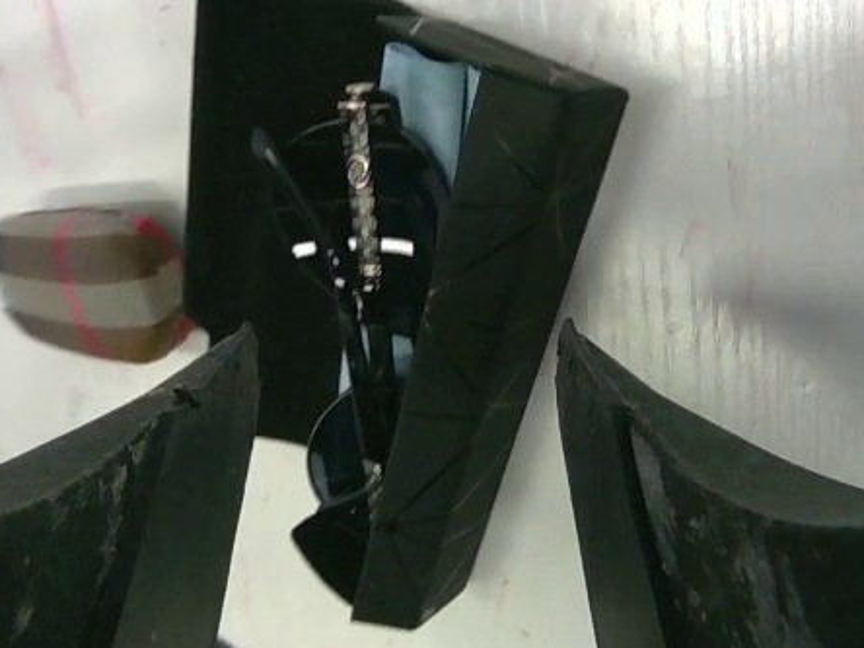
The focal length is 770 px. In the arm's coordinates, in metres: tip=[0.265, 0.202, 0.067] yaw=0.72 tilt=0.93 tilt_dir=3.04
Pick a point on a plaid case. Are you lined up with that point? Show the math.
Plaid case: pixel (88, 279)
Where the gripper would land if it went straight down: (494, 318)
Error right in the image ≈ -0.183 m
Error up in the image ≈ -0.023 m (measured in the arm's xy plane; from this camera angle, the point appears above the landing spot)
Image right, in the arm's axes = (cos(yaw), sin(yaw)) = (cos(0.72), sin(0.72)) = (0.752, 0.659)
Image up, in the arm's axes = (-sin(yaw), cos(yaw)) = (-0.659, 0.752)
Move = error right × image right + error up × image up = -0.183 × (0.752, 0.659) + (-0.023) × (-0.659, 0.752) = (-0.122, -0.138) m
Goal = tip + move = (0.265, 0.202) + (-0.122, -0.138) = (0.143, 0.064) m
Distance to move = √((-0.122)² + (-0.138)²) = 0.184 m
Lined up (within 0.02 m)? 0.184 ≥ 0.02, so no
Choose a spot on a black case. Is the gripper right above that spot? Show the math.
Black case: pixel (279, 43)
Where the gripper would land if it went straight down: (494, 318)
Error right in the image ≈ -0.070 m
Error up in the image ≈ 0.060 m
Image right, in the arm's axes = (cos(yaw), sin(yaw)) = (cos(0.72), sin(0.72)) = (0.752, 0.659)
Image up, in the arm's axes = (-sin(yaw), cos(yaw)) = (-0.659, 0.752)
Move = error right × image right + error up × image up = -0.070 × (0.752, 0.659) + 0.060 × (-0.659, 0.752) = (-0.092, -0.001) m
Goal = tip + move = (0.265, 0.202) + (-0.092, -0.001) = (0.173, 0.201) m
Distance to move = √((-0.092)² + (-0.001)²) = 0.092 m
Lined up (within 0.02 m)? 0.092 ≥ 0.02, so no
